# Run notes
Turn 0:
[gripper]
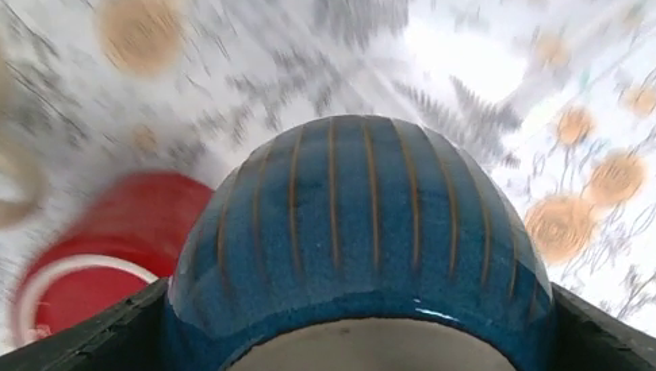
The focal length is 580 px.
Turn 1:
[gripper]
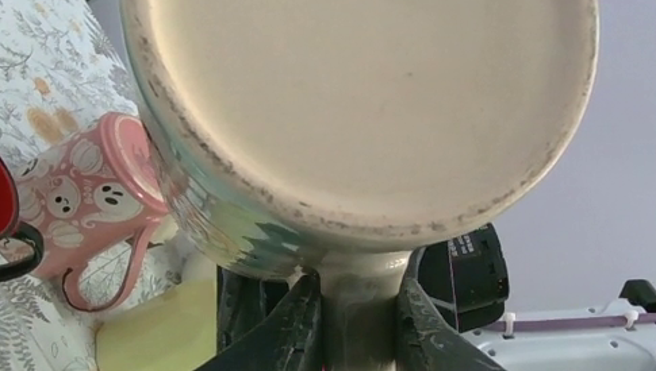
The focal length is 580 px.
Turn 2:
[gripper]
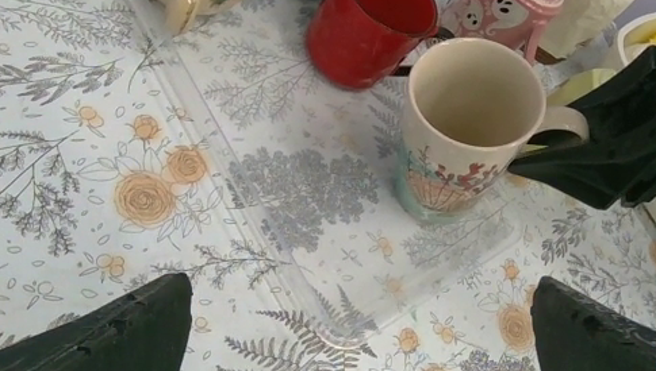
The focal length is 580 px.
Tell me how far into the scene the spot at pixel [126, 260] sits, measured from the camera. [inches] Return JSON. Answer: {"value_in": 14.9}
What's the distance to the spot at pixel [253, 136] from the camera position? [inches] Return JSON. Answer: {"value_in": 18.2}
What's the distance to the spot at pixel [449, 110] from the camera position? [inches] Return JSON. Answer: {"value_in": 17.2}
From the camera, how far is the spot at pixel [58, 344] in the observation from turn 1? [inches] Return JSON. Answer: {"value_in": 17.0}
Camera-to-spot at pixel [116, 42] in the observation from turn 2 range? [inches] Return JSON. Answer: {"value_in": 17.5}
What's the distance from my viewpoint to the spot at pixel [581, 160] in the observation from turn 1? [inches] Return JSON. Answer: {"value_in": 31.3}
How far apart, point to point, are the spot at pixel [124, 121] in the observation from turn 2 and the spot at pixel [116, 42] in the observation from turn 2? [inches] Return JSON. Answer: {"value_in": 2.6}
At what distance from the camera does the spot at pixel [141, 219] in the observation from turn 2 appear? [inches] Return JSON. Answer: {"value_in": 15.6}
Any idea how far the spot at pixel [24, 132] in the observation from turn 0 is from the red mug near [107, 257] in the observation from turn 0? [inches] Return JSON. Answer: {"value_in": 4.5}
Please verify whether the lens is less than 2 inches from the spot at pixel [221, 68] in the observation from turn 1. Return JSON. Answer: {"value": false}
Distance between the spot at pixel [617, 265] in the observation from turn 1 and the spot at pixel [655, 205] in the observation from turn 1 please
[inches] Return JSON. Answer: {"value_in": 3.9}
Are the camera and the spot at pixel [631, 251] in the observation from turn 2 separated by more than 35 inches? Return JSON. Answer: {"value": false}
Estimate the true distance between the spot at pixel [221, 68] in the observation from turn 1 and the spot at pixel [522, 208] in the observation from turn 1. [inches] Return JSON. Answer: {"value_in": 31.0}
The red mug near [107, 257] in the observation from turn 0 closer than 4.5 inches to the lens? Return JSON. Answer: {"value": false}
